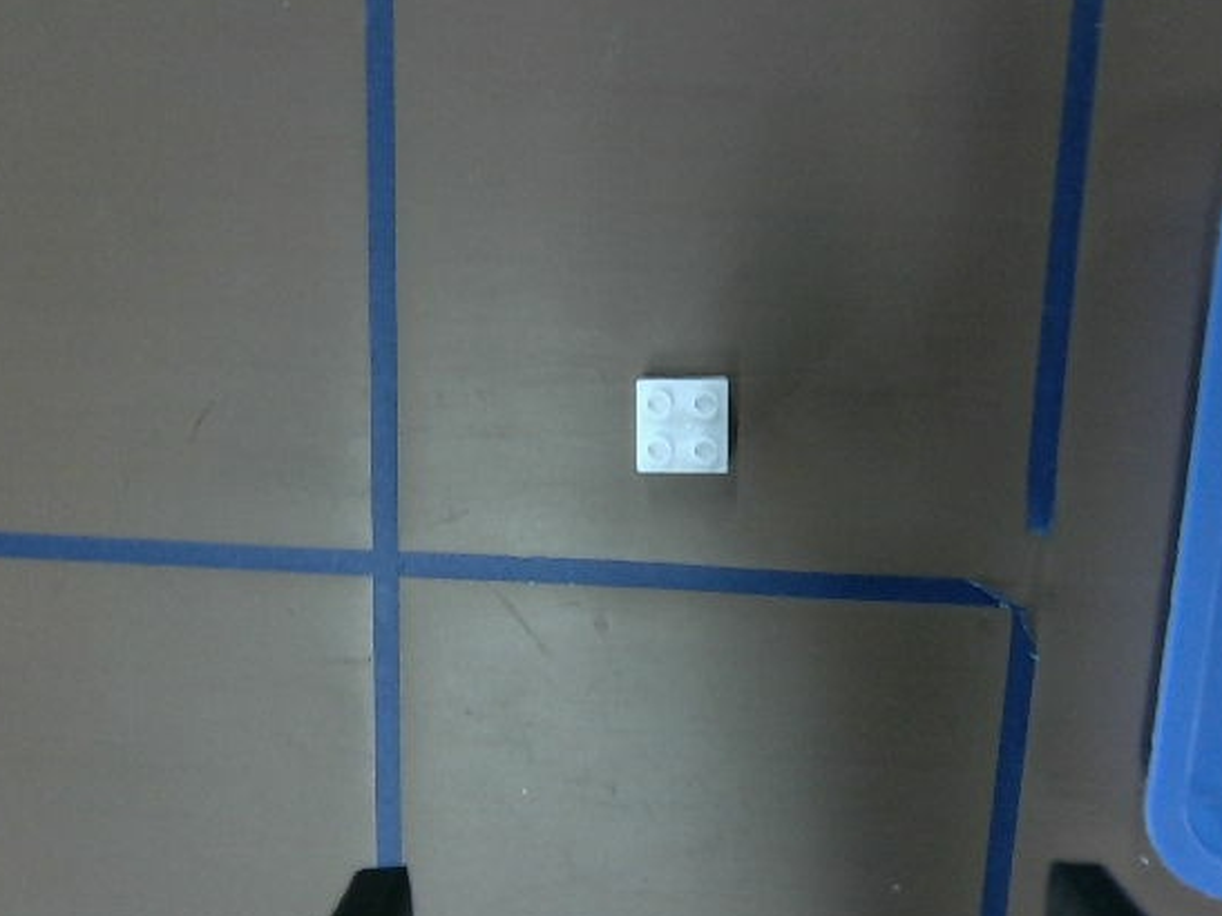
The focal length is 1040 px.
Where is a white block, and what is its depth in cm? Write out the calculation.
Pixel: (680, 409)
Opposite edges: (682, 378), (682, 472)
Size in the image = 472 - 378 = 94 px
Real size ≈ 3.2 cm
Distance = focal length · real size / size in the image = 1040 · 3.2 / 94 = 35.4 cm
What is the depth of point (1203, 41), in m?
0.342
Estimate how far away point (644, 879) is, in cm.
41.3
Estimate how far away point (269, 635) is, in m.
0.403
